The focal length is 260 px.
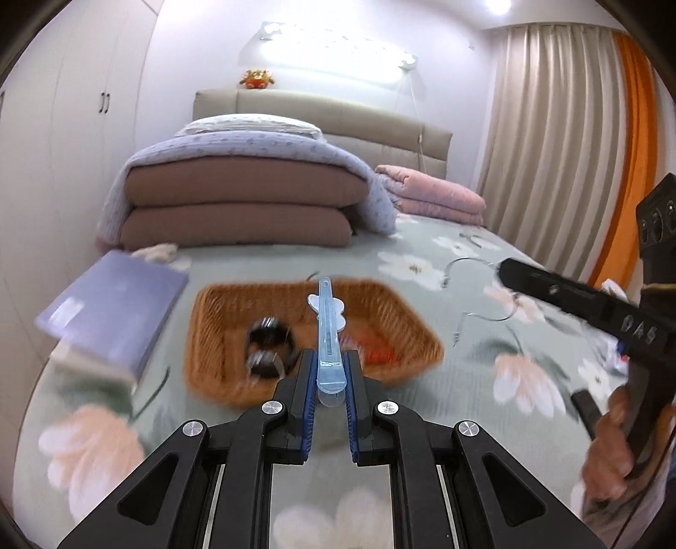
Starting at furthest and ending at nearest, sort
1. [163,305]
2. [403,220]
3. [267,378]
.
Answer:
[403,220]
[163,305]
[267,378]

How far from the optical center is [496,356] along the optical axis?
38.5 cm

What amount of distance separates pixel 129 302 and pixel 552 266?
6.903ft

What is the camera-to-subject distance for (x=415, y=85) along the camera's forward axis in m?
1.529

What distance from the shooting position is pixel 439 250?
834 millimetres

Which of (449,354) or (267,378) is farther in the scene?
(449,354)

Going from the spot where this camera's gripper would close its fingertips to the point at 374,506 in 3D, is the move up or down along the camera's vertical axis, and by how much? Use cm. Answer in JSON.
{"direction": "down", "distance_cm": 16.6}

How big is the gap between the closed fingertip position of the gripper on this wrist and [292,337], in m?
0.176

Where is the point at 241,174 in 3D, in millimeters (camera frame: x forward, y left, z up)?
(536, 210, 265)

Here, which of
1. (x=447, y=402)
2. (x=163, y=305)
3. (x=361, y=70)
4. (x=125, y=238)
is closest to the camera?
(x=447, y=402)

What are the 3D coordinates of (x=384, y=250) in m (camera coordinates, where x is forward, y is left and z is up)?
(0.731, -0.148, 0.111)

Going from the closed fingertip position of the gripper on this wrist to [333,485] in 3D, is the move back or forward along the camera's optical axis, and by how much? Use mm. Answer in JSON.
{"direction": "forward", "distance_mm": 64}

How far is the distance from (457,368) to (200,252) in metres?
0.574

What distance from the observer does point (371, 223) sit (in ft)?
2.562

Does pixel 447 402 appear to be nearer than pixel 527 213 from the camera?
Yes

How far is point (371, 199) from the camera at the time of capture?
0.706 meters

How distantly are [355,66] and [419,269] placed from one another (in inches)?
68.49

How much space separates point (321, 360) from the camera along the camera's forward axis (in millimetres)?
112

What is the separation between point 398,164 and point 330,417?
5.963 feet

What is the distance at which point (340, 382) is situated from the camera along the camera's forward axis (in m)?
0.102

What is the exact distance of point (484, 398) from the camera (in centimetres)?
30.2

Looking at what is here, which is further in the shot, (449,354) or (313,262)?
(313,262)

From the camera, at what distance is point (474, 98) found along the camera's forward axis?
5.348 ft

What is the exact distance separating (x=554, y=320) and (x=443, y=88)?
6.789 feet

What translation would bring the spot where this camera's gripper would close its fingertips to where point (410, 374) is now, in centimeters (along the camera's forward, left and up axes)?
(13.0, -8.3, -5.6)

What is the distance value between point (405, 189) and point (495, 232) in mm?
1187

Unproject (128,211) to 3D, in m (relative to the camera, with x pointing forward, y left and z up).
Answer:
(0.482, 0.510, 0.193)
